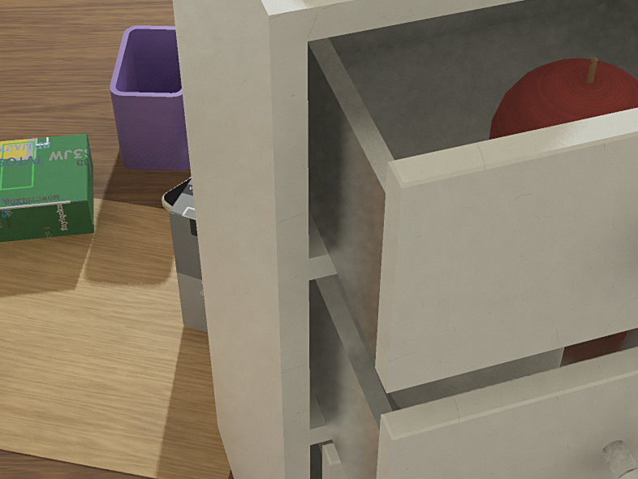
Operator: Tell me which of the spot at pixel (221, 370) and the bin at (149, 114) sits nearer to the lens.
Robot: the spot at pixel (221, 370)
Operator: i need the depth for the spot at pixel (141, 252)
Round it.
Robot: 97cm
Operator: Find the depth of the spot at pixel (447, 118). Round it.
Robot: 51cm
Operator: distance from the bin at (149, 114) to the spot at pixel (190, 74)? Round it.
Robot: 42cm
Operator: At what distance from the camera does the spot at pixel (380, 368) appear? Round it.
Robot: 41cm
Operator: What's the distance to the spot at pixel (190, 74) from the camera position? Round it.
Robot: 57cm
Operator: How much distance separates the camera from the spot at pixel (32, 192)? Round it.
Robot: 96cm
